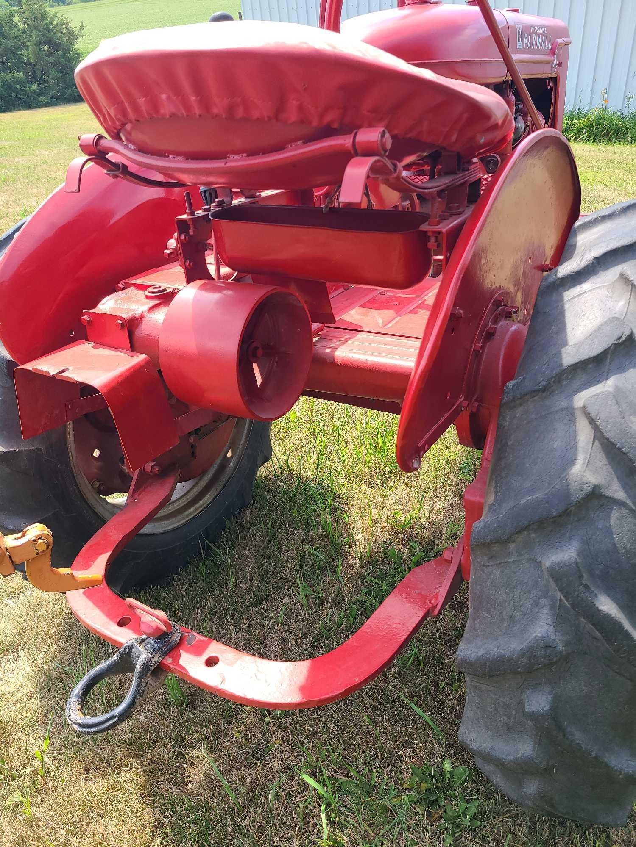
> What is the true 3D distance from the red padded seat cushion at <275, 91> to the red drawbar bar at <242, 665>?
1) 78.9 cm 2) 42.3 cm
1) 78.9 cm
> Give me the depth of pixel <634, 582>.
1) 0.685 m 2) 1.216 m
2) 1.216 m
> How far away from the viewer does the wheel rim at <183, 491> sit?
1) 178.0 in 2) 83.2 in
2) 83.2 in
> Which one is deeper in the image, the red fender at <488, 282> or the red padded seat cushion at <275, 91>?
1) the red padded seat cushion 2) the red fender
2) the red fender
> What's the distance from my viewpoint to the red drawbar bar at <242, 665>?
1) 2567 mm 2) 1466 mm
2) 1466 mm
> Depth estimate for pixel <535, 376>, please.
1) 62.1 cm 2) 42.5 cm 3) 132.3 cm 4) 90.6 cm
3) 132.3 cm
